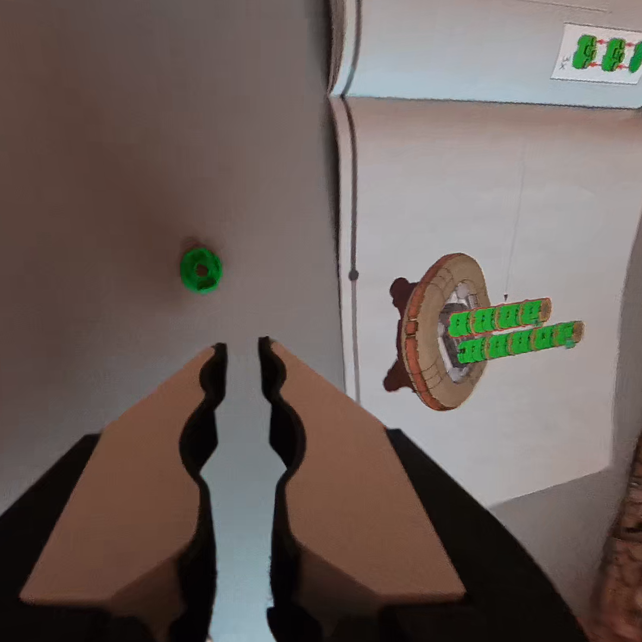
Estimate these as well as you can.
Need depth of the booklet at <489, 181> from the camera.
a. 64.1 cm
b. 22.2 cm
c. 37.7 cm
b.
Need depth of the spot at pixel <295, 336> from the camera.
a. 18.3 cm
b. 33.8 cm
a.
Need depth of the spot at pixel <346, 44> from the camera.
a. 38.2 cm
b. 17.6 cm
b.
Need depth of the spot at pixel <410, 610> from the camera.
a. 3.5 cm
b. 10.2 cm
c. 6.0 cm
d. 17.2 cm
c.
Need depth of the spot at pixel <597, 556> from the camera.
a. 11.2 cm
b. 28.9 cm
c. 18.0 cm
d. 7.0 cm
b.
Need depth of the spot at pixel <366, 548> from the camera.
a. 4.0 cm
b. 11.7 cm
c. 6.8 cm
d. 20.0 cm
c.
